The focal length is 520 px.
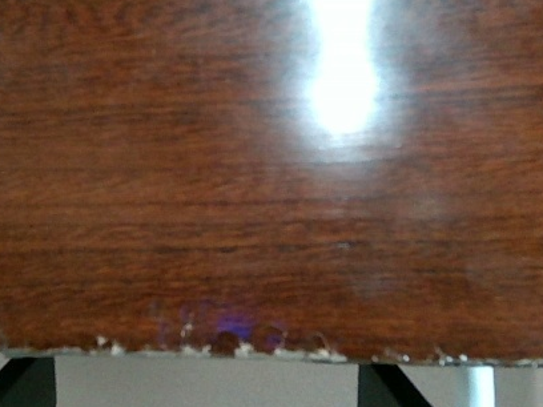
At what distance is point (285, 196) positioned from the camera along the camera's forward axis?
0.104 m

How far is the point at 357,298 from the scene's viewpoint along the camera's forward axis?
0.331 ft

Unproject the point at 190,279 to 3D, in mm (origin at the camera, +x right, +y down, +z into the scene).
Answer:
(-16, 15, 101)

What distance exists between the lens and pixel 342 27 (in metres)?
0.111

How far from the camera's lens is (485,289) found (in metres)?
0.102

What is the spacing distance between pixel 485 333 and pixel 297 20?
0.074 metres

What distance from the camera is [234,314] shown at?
0.100 metres

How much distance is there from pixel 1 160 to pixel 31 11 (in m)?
0.035

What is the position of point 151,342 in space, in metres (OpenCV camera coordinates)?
(-0.023, 0.027, 0.099)

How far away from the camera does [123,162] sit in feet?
0.343

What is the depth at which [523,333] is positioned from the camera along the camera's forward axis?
100 mm

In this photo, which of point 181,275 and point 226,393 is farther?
point 226,393

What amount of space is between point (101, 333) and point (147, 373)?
8.55 inches

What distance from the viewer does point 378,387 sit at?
13.7 cm

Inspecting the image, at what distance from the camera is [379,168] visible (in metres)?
0.106

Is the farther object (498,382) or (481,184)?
(498,382)

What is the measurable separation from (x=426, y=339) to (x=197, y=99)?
66 millimetres

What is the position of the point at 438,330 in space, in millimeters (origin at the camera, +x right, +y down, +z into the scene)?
(31, 24, 100)

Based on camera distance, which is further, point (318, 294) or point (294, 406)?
point (294, 406)

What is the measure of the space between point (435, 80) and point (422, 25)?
0.042 feet

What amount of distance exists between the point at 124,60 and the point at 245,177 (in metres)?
0.037
